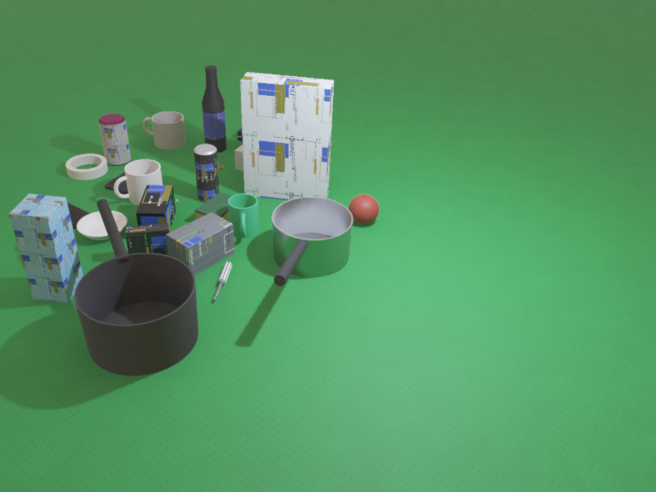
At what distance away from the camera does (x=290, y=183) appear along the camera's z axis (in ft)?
5.057

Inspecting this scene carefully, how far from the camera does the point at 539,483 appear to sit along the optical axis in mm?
937

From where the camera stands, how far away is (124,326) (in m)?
1.009

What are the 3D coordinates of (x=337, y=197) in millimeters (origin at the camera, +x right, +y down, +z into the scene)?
(24, -122, 1594)

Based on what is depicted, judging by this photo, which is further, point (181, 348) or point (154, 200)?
point (154, 200)

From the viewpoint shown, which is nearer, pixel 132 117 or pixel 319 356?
pixel 319 356

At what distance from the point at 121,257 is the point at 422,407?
1.951 feet

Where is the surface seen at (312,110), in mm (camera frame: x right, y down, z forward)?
(-36, -304, 1427)

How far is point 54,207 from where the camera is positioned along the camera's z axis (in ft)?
3.740

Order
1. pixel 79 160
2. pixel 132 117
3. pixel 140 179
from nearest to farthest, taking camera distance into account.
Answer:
pixel 140 179, pixel 79 160, pixel 132 117

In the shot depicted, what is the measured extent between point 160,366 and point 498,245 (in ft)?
2.599

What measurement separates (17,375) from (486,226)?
103.2 centimetres

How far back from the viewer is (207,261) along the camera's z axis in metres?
1.322

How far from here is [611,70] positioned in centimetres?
248.0

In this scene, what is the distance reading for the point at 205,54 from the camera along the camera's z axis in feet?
7.990

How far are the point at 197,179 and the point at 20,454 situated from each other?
0.756m

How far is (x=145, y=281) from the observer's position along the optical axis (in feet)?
3.946
